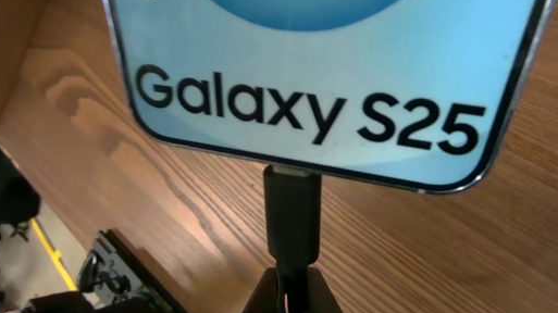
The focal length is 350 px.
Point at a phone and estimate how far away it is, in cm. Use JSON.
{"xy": [336, 67], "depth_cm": 5.8}
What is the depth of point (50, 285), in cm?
173.7
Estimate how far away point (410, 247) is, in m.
0.333
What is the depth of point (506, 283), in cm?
29.6
